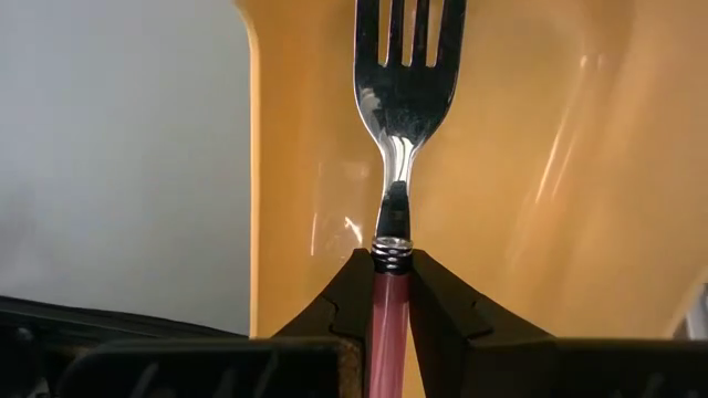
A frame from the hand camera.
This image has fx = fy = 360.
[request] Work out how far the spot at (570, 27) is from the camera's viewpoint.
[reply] 140 mm
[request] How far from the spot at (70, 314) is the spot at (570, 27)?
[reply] 287 mm
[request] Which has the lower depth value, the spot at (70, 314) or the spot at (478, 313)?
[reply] the spot at (478, 313)
